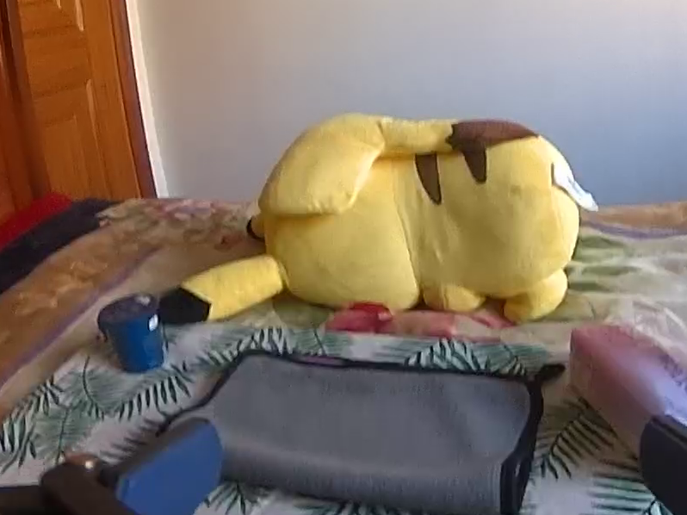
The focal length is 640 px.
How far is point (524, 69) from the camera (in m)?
1.60
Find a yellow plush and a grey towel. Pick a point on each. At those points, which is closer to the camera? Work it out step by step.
Yellow plush: at (394, 214), depth ≈ 72.4 cm
Grey towel: at (394, 436), depth ≈ 49.2 cm
Compare the depths: 49.2 < 72.4
Closer: grey towel
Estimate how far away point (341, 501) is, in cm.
43.7
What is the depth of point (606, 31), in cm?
150.3
